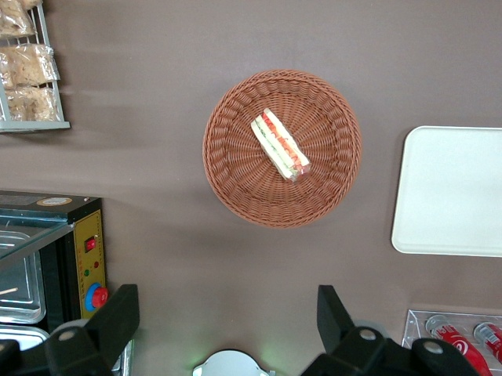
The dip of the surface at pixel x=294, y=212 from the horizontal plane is 48°.
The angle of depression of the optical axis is 77°.
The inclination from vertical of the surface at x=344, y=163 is 31°.
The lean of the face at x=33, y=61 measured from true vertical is 80°.
